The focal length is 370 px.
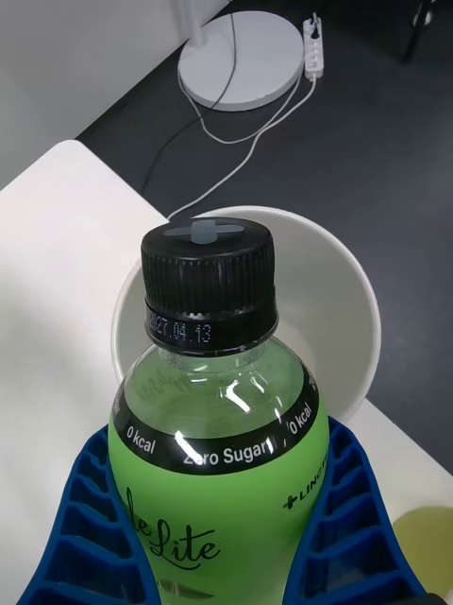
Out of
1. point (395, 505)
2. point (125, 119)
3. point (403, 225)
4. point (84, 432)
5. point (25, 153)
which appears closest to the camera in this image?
point (395, 505)

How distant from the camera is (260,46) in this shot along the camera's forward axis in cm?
166.0

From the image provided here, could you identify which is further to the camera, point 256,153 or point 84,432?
point 256,153

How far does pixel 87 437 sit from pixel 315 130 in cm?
145.3

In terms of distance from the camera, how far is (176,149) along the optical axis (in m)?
1.587

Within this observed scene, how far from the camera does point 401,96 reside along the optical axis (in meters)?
1.494

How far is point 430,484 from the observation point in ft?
1.402

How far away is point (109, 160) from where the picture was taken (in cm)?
162.7

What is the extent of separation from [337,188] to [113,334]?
4.268ft

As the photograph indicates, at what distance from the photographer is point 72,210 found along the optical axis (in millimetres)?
640

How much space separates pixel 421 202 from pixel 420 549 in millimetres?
1234

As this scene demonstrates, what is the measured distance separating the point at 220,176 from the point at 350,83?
0.695 meters

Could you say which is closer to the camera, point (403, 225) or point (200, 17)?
point (403, 225)

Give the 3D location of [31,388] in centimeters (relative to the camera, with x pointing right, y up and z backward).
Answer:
(-28.2, -12.1, -54.5)

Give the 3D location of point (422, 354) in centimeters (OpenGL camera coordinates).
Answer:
(62.5, -15.1, -115.5)

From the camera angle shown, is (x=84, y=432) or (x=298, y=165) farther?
(x=298, y=165)

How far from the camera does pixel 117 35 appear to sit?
1521 millimetres

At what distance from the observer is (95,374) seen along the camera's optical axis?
0.537m

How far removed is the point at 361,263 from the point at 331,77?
2.937ft

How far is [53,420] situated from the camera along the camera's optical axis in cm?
52.4

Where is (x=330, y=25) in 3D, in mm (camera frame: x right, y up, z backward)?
(499, 1297, -1695)

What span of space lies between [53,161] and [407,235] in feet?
3.722

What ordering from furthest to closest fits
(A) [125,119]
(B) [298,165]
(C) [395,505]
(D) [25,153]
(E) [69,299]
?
(A) [125,119] → (D) [25,153] → (B) [298,165] → (E) [69,299] → (C) [395,505]
